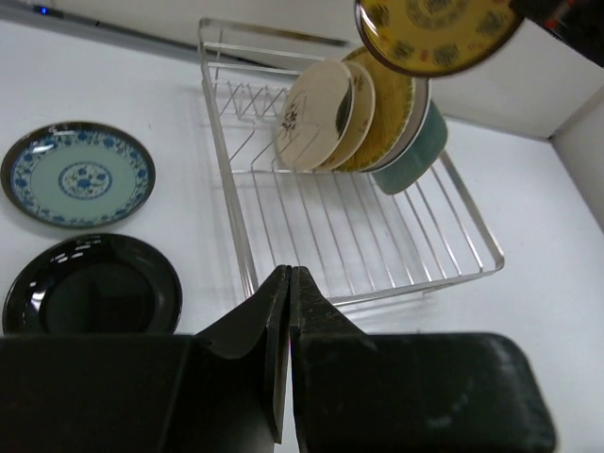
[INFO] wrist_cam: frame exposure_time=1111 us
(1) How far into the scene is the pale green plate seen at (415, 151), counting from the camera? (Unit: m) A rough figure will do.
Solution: 0.48 meters
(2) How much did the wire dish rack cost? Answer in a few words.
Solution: Can't tell from the photo.
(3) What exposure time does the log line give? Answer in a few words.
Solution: 1111 us
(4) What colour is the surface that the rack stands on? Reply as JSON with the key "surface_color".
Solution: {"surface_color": "white"}
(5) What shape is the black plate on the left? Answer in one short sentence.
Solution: The black plate is round.
